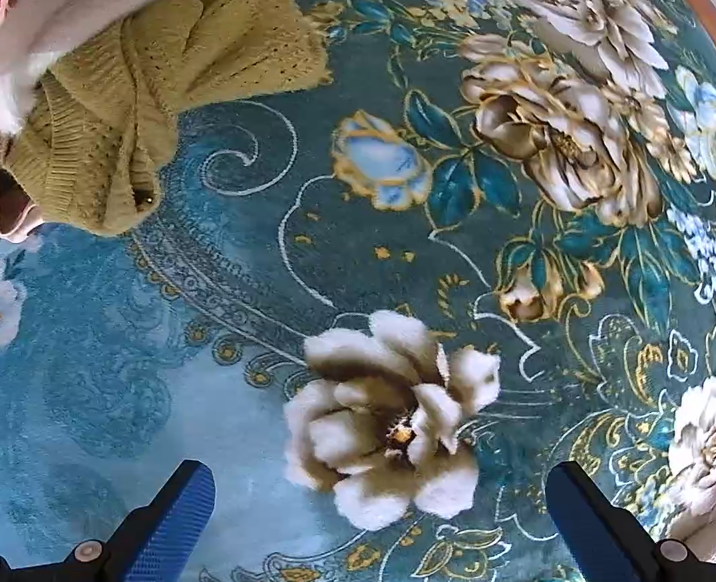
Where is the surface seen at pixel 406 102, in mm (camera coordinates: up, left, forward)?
(150, -36, 298)

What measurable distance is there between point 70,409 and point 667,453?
517 millimetres

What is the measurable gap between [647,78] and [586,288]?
0.998ft

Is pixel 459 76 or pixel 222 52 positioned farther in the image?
pixel 459 76

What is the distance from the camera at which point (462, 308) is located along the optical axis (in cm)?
27.8

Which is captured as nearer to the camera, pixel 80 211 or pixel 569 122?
pixel 80 211

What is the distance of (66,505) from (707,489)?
62.7 cm

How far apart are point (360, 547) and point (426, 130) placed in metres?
0.31

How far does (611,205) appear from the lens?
1.007 feet

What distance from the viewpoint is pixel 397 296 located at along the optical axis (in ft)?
0.90

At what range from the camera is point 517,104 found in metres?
0.31

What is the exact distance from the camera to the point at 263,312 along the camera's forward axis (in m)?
0.27

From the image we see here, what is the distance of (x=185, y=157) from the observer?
27.3 cm

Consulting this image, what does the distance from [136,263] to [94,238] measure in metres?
0.04

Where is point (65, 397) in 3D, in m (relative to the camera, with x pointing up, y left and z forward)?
(-0.071, 0.221, 0.242)

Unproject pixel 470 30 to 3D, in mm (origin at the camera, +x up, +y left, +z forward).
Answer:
(248, -100, 317)

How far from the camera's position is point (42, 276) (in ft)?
0.82

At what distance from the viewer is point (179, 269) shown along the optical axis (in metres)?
0.26

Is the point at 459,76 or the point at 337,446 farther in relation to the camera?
the point at 459,76

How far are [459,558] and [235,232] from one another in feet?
0.95

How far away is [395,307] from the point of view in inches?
10.79
